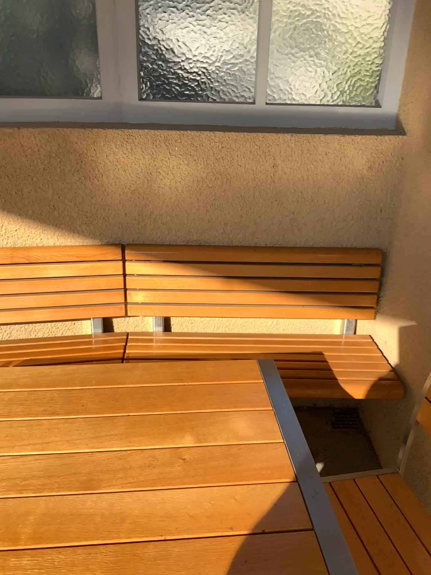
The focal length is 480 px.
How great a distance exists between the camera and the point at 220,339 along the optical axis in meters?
2.03

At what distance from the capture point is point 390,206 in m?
1.96

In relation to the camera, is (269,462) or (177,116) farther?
(177,116)

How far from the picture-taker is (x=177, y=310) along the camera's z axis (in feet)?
6.72

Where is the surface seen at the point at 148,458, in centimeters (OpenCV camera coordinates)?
(-14, 36, 101)

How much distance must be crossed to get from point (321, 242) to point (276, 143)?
0.46m

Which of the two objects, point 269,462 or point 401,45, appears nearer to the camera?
point 269,462

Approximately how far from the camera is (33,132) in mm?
1780

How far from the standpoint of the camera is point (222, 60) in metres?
1.90

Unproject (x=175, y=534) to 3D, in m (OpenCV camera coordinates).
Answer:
(-0.07, 0.44, 0.85)

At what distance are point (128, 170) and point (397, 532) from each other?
1.49 metres

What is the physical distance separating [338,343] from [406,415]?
1.35 ft

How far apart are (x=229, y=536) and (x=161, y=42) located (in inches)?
68.9

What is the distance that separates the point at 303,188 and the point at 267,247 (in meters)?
0.28

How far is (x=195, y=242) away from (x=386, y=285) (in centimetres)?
82

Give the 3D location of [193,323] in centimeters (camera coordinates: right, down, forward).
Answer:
(-10, 16, 209)

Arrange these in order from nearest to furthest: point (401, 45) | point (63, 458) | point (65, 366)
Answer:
point (63, 458), point (65, 366), point (401, 45)

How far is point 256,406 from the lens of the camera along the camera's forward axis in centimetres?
119

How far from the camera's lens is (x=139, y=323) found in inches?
81.9

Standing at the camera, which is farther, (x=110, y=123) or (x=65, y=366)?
(x=110, y=123)

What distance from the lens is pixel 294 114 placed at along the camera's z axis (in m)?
1.95

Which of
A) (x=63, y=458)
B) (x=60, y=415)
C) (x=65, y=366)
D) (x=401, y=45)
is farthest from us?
(x=401, y=45)

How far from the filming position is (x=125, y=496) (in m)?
0.92
